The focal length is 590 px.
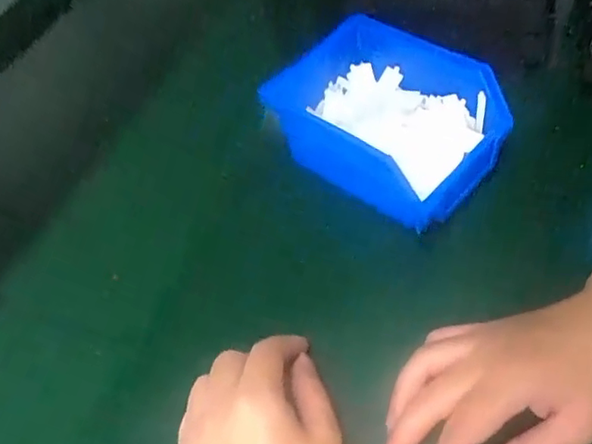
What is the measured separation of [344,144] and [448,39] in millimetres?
185

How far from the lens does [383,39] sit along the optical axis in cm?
42.4

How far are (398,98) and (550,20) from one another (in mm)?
140

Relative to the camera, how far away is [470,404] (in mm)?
280

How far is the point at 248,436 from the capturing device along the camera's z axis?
270 mm

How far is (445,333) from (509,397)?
58 millimetres

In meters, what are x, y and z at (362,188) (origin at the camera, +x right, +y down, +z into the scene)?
(0.046, -0.023, 0.405)

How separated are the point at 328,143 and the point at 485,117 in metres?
0.11

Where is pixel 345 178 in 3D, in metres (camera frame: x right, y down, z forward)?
(0.035, -0.030, 0.410)

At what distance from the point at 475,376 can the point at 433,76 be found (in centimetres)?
21.9

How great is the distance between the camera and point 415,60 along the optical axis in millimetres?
414

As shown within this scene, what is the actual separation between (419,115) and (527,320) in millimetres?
181

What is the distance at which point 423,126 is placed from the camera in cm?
42.1

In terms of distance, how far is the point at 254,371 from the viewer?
0.30 meters

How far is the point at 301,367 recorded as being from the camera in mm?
330

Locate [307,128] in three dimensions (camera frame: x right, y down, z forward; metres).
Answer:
(0.009, -0.061, 0.396)

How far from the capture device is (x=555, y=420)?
0.27 meters

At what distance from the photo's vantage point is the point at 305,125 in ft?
1.29
